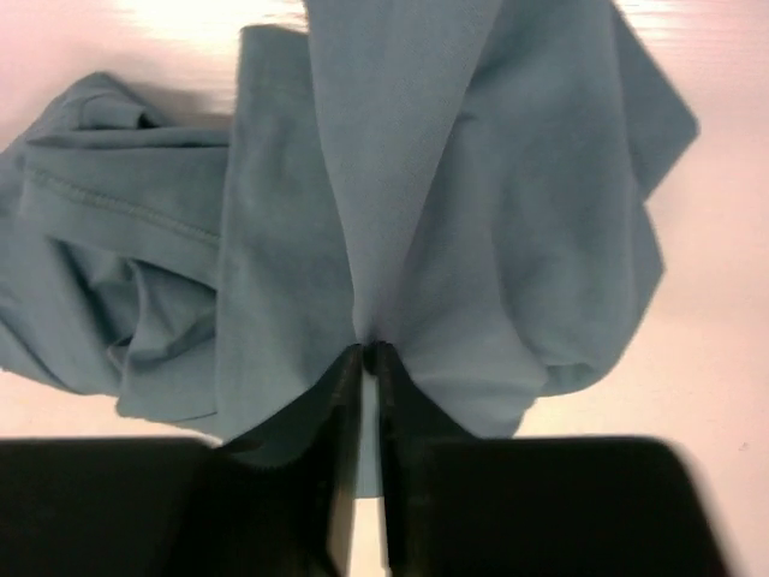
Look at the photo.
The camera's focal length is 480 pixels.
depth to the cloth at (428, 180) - 16.9cm
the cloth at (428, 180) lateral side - Right
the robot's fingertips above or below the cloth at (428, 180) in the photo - Below
